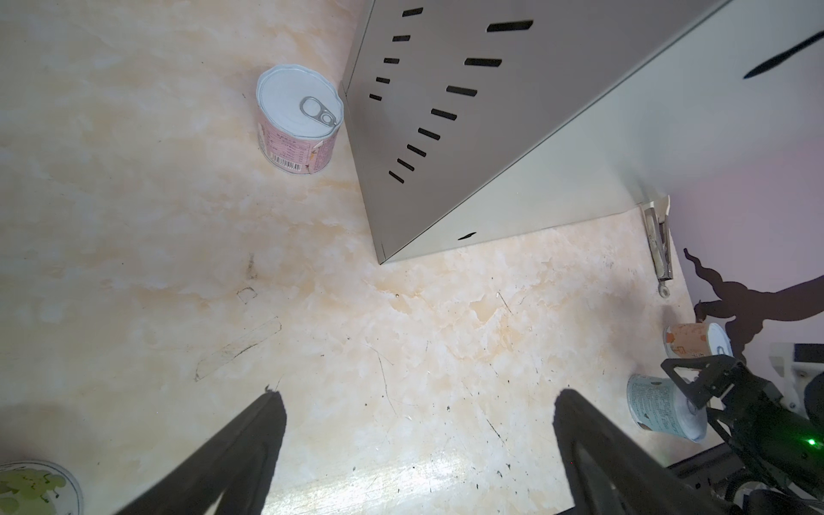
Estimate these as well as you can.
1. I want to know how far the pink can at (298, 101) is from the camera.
approx. 26.2 cm
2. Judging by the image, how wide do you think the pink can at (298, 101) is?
approx. 7.3 cm
